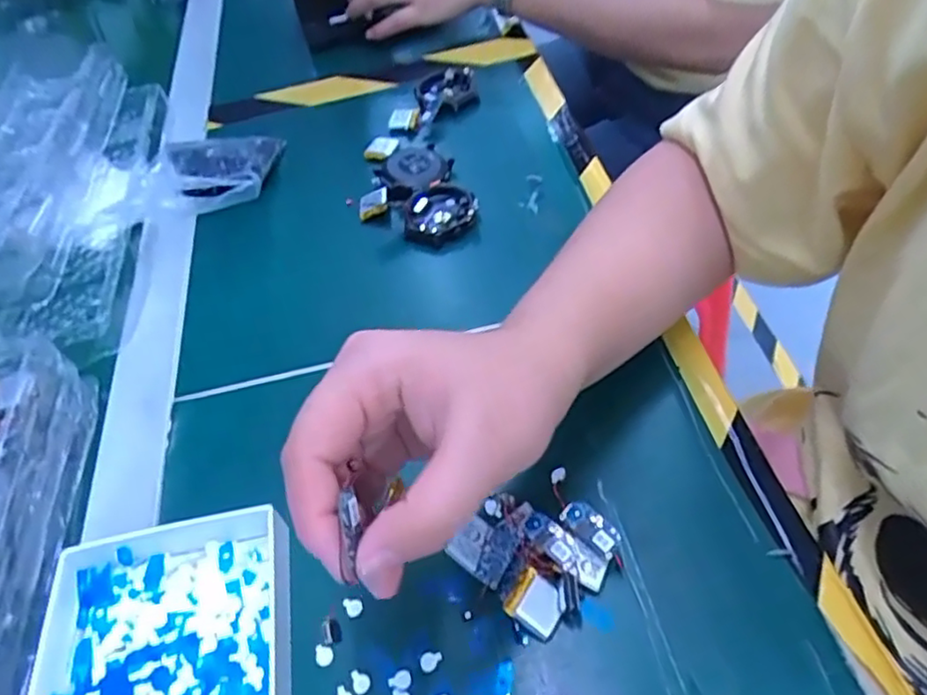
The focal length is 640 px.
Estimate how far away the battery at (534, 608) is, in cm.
27.1
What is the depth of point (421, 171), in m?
0.46
